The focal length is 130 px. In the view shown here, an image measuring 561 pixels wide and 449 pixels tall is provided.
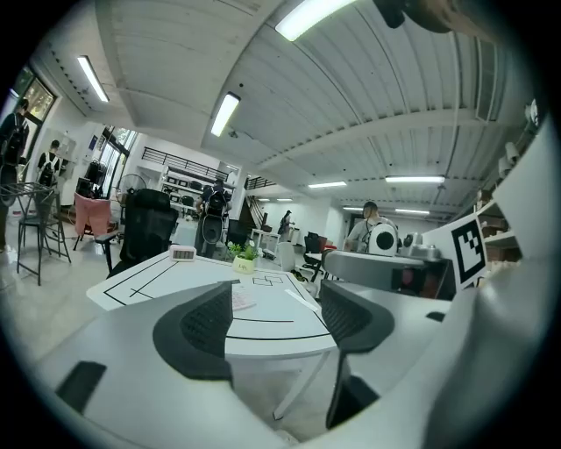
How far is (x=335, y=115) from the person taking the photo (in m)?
1.64

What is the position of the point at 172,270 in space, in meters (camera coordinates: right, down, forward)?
(-0.474, 0.217, 0.472)

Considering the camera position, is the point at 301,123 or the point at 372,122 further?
the point at 301,123

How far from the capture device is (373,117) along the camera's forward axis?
4.569 ft

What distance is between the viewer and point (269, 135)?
253.9 cm

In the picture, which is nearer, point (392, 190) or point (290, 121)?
point (290, 121)

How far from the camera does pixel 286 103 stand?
1630 millimetres

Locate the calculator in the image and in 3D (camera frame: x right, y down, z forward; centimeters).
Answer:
(243, 299), at (-12.8, 27.6, 42.0)

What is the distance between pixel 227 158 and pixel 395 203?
20.417ft

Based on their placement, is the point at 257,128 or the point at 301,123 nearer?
the point at 301,123

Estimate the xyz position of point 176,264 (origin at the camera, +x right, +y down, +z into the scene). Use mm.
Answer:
(-505, 211, 539)

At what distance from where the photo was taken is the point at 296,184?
497.9cm

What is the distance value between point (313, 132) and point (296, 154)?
0.74m

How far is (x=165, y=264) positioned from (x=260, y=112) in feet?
8.26

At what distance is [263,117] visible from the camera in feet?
6.62

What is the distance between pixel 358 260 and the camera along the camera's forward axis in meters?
0.11

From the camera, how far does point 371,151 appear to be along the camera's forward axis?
7.165ft

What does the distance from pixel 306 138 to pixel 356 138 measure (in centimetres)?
98.9
